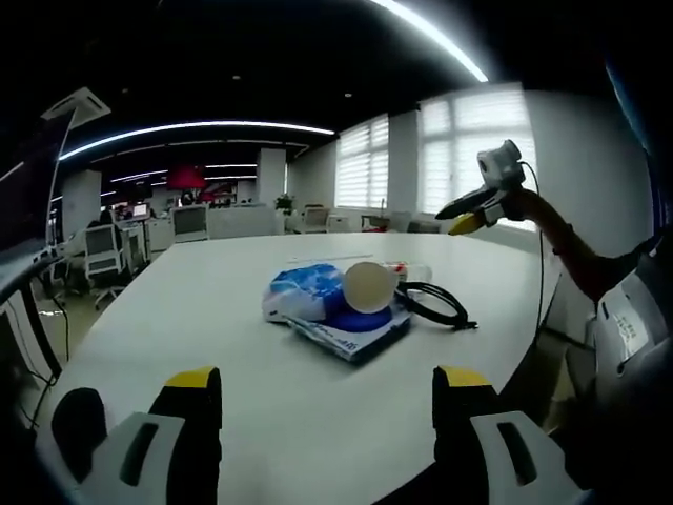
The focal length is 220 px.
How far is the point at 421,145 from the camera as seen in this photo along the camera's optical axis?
2638 mm

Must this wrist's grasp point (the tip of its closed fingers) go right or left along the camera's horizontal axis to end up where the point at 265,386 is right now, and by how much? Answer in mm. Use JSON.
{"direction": "left", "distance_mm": 61}

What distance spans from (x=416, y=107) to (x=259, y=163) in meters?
4.285

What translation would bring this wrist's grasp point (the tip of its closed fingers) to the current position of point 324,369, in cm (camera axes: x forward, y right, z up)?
(9.1, -0.6, -5.6)

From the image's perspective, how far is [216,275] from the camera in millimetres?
501

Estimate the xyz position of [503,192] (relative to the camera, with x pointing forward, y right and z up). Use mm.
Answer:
(268, 277, 122)

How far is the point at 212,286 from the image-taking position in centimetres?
42.8

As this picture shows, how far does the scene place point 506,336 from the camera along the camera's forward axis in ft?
0.829

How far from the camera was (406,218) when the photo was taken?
259.3cm

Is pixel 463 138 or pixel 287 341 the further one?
pixel 463 138

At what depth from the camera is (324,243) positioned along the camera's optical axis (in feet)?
3.168

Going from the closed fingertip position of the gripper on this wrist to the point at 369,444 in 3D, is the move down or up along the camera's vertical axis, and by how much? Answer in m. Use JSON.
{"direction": "down", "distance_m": 0.082}

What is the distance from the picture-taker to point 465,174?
6.986ft

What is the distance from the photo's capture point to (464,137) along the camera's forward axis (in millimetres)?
2008

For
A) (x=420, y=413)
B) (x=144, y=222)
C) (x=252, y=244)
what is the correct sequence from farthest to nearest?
(x=144, y=222), (x=252, y=244), (x=420, y=413)

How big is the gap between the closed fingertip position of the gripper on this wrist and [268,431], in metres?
0.091

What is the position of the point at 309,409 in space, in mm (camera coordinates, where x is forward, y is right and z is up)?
(161, -19, -121)

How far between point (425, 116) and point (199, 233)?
3282 mm

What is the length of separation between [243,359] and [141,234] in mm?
3981

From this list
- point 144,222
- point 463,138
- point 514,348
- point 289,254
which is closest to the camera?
point 514,348

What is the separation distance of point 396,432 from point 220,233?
4.551 feet

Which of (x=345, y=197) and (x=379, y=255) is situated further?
(x=345, y=197)

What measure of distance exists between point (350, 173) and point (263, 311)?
4.535 metres

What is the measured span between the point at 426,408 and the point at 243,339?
8.81 inches

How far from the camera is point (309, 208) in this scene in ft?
11.107

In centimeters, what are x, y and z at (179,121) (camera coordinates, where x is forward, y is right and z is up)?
(264.4, -274.9, 261.5)
